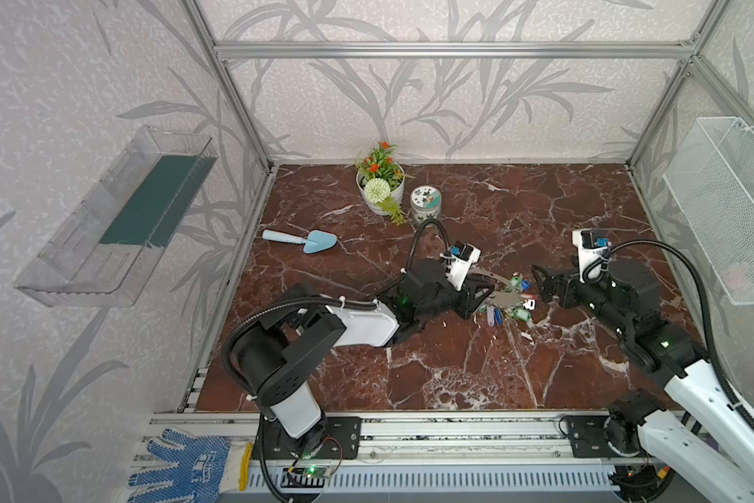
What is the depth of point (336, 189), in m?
1.18
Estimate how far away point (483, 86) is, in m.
1.08
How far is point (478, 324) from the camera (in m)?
0.90
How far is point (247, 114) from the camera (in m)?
1.11
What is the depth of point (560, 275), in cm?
68.4
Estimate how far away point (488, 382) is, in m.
0.82
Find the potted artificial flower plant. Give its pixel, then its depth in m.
(379, 179), 0.989 m
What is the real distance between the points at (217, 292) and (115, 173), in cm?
42.6
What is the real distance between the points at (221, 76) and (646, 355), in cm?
110.3
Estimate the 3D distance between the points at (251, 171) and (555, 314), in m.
0.98
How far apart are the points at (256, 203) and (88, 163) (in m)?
0.56
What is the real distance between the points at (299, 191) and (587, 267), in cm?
85.7
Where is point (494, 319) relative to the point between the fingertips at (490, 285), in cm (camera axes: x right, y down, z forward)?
1.6, 8.8, 4.5
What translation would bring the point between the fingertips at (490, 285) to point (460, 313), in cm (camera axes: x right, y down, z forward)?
-7.0, 4.0, -6.8
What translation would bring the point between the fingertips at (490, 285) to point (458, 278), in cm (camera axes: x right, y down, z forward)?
-7.5, -3.0, -7.3
